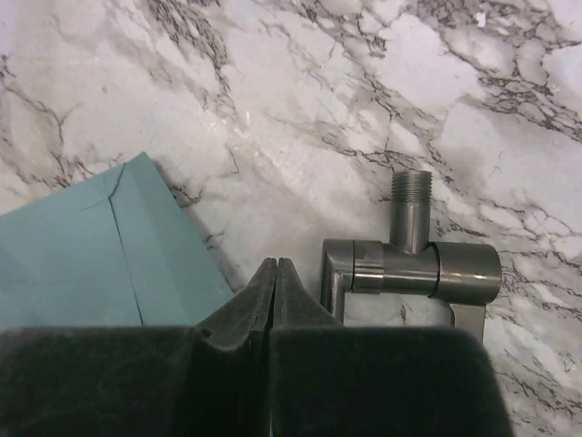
what is distance of the spot at pixel x=101, y=298 to the camera
205 mm
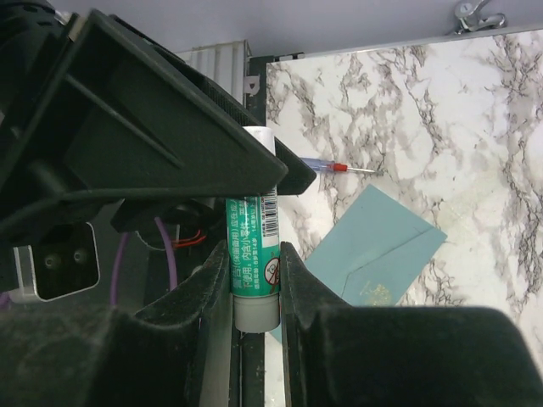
what is distance of the spot at pixel x=86, y=275 to the camera
206 mm
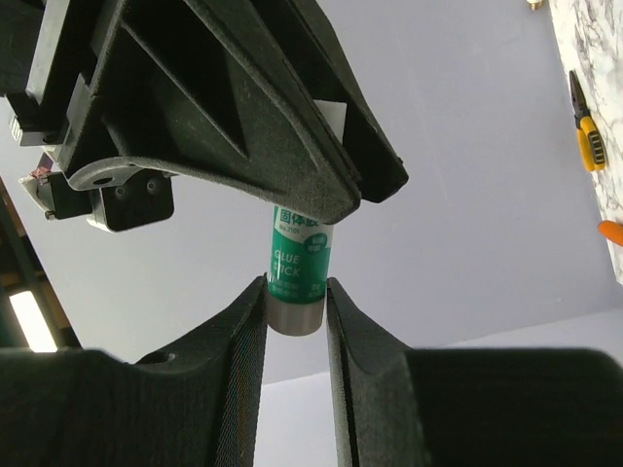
what is distance of the spot at pixel x=458, y=275 to the camera
759 mm
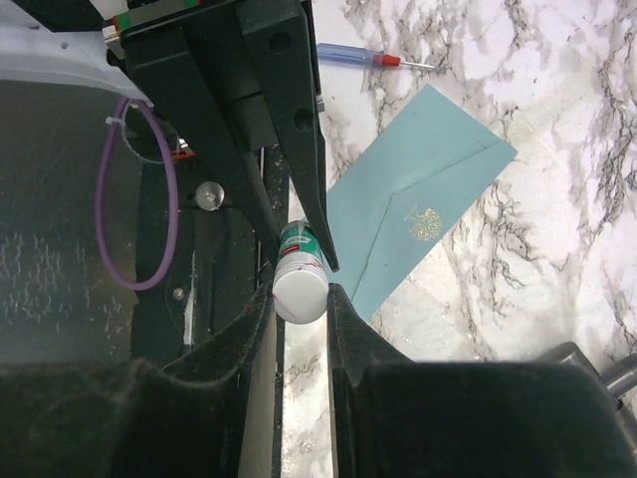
what is distance of the spot at pixel x=161, y=63 to the camera
124 mm
